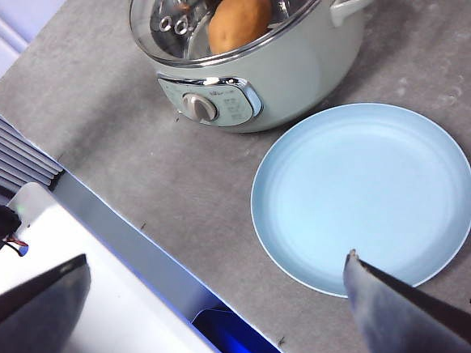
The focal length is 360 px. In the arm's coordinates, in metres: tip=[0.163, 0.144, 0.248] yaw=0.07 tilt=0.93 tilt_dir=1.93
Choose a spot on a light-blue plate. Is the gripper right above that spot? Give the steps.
Light-blue plate: at (371, 178)
Where the gripper would land: (311, 343)
Gap right in the picture: about 0.079 m
Gap up in the picture: about 0.150 m
Picture right, in the arm's axes = (cos(yaw), sin(yaw)) = (cos(0.07), sin(0.07)) = (0.998, 0.070)
Picture up, in the arm's axes = (-sin(yaw), cos(yaw)) = (-0.070, 0.998)
Move = gap right * picture right + gap up * picture up = 0.079 * (0.998, 0.070) + 0.150 * (-0.070, 0.998) = (0.068, 0.155) m
Target = tip + move = (0.163, 0.144) + (0.068, 0.155) = (0.231, 0.299) m
Distance to move = sqrt(0.068^2 + 0.155^2) = 0.169 m
Lined up (within 0.02 m)? 0.169 >= 0.02, so no
